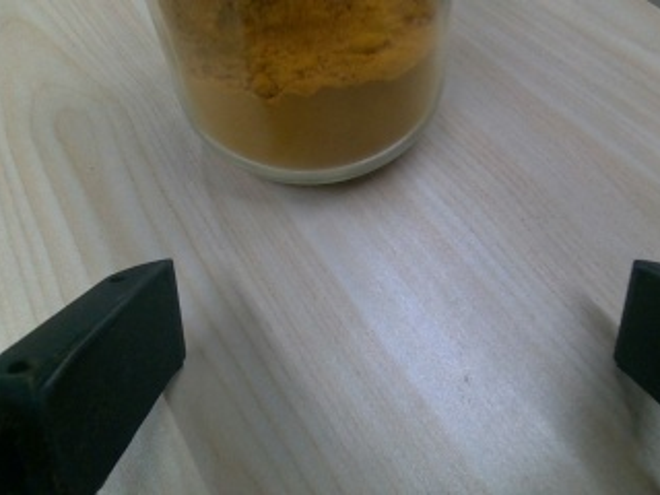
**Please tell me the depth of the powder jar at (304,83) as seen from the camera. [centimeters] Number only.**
12.0

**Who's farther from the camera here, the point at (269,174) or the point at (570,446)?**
point at (269,174)

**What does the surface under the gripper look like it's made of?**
Light wood or wood-look laminate

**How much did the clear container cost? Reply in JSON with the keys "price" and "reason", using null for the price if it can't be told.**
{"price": null, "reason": "The photo does not show what the container cost."}

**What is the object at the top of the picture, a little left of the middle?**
It is a clear container partly filled with a yellow-orange powder.

